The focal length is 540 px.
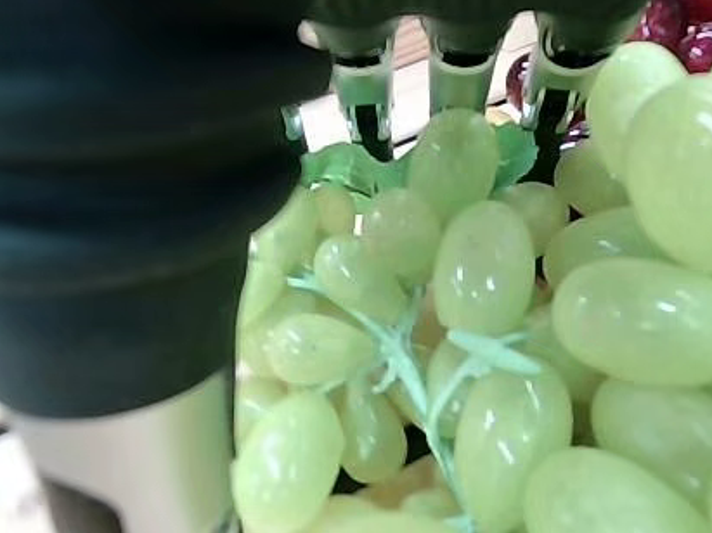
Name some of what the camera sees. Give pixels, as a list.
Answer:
- green grapes (551,390)

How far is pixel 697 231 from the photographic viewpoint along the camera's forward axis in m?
0.080

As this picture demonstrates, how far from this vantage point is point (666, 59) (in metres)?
0.118

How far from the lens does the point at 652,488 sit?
7.7 centimetres

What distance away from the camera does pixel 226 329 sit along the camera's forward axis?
0.218ft

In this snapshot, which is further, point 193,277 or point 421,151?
point 421,151

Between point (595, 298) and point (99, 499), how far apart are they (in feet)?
0.250

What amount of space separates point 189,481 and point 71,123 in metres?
0.047

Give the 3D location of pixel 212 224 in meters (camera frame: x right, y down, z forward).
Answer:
(-0.014, -0.004, 0.055)

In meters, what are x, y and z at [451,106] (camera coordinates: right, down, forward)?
(0.023, -0.038, 0.133)

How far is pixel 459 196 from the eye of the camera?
11.5cm

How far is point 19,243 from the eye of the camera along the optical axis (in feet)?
0.162

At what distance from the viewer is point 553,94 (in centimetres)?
12.1

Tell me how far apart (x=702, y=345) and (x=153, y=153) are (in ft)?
0.257

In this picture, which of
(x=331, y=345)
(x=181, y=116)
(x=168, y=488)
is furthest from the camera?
(x=331, y=345)

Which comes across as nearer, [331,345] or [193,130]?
[193,130]

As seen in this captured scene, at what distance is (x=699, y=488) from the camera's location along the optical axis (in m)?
0.078
